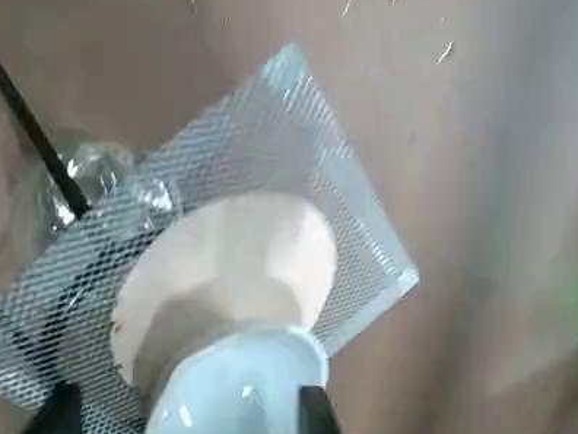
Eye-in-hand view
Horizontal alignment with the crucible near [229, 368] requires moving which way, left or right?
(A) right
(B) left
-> (A)
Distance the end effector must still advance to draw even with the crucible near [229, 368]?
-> 0.4 in.
